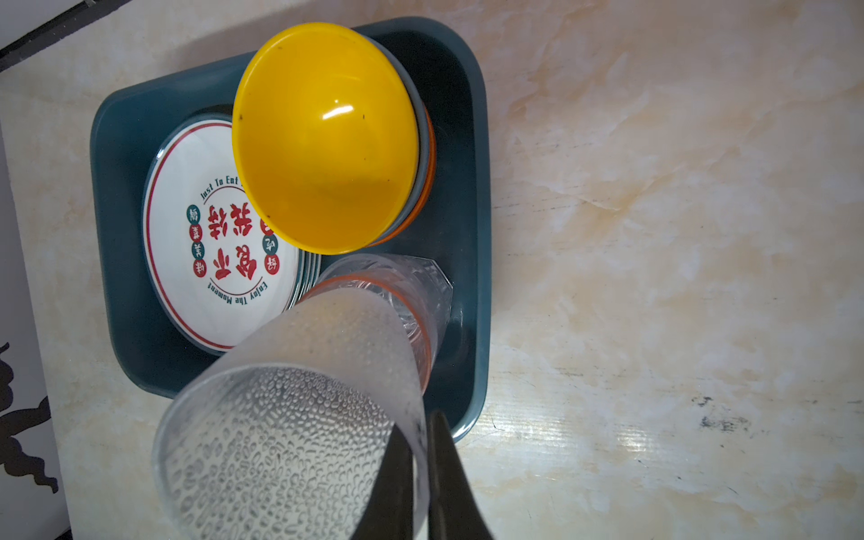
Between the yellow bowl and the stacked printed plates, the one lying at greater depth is the stacked printed plates.
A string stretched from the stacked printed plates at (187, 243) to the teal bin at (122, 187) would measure 2.8in.
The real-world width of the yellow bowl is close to 4.5in.
